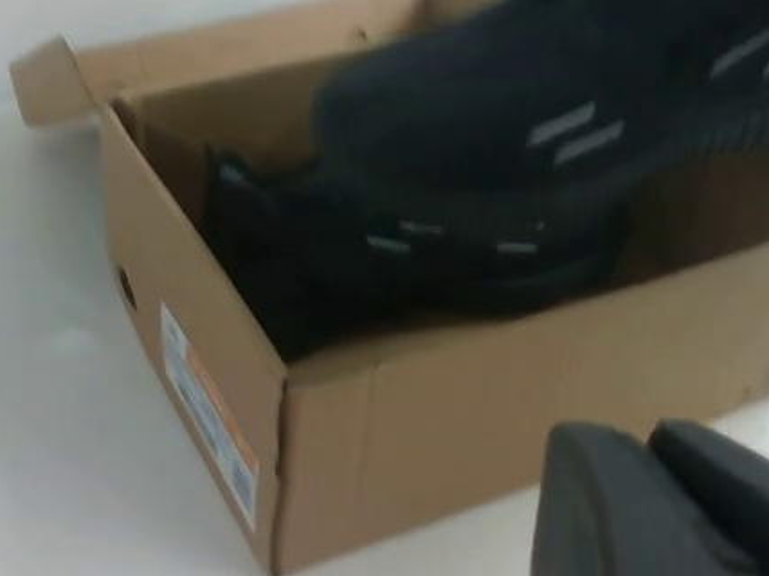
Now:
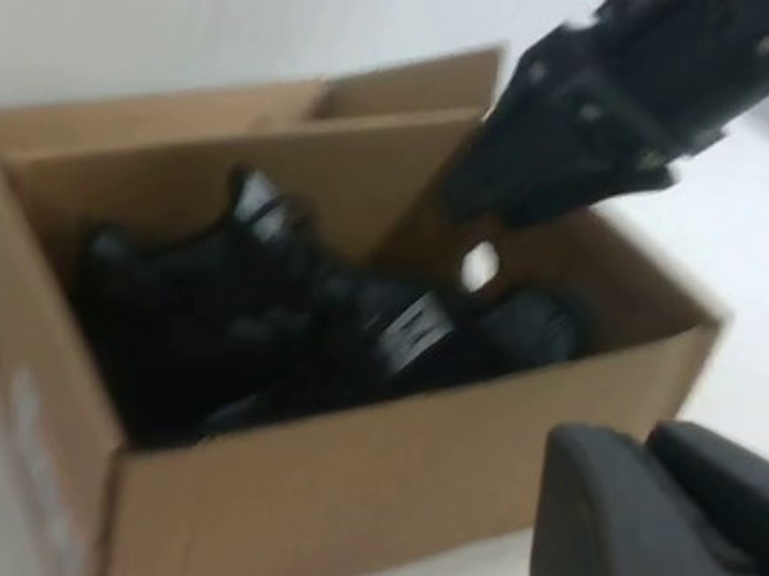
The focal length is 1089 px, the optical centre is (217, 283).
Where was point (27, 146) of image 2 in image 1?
[129, 83]
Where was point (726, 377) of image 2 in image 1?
out of view
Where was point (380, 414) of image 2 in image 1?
[544, 319]
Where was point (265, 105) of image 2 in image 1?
[363, 13]
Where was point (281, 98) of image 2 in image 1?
[379, 4]
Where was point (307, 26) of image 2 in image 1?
out of view
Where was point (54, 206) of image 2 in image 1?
[175, 139]
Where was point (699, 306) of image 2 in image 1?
out of view
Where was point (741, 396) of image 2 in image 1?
out of view
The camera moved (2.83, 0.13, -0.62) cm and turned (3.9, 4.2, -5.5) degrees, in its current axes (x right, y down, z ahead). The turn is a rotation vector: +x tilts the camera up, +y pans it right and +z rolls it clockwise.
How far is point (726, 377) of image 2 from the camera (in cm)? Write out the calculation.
Match in image 1: out of view, so can't triangulate
Depth: about 72.8 cm
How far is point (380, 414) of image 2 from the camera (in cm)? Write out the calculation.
Match in image 1: (544, 319)
Lens distortion: small
Without the rotation = (544, 319) rotated by (-3.9, -4.2, 5.5) degrees = (452, 419)
Shift in x = 452 - 380 = 72 px
Pixels from centre = 452 - 217 = 235 px
Depth = (focal length * move right - pixels from centre * move ahead) / shift = (1089 * 2.83 - 235 * (-0.62)) / 72 = (3081.87 - (-145.7)) / 72 = 3227.57 / 72 = 44.8 cm
